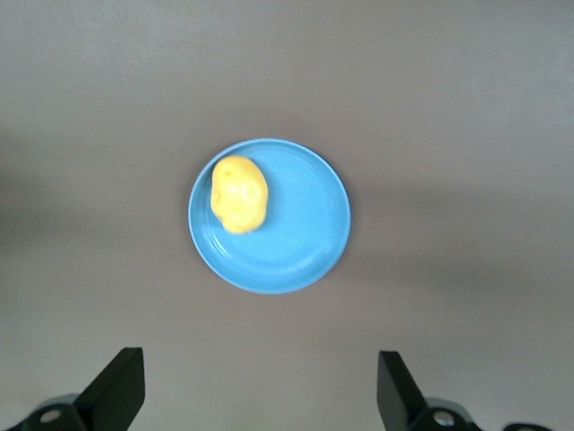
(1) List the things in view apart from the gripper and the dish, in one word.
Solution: potato
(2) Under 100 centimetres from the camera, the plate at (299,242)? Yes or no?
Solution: yes
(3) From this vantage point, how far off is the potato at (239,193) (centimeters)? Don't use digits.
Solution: forty-five centimetres
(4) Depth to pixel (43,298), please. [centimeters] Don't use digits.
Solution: fifty-six centimetres
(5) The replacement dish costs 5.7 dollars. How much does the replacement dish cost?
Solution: The replacement dish costs 5.7 dollars.
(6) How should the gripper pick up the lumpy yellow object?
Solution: gently, around its sides
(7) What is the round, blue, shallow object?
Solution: a plate
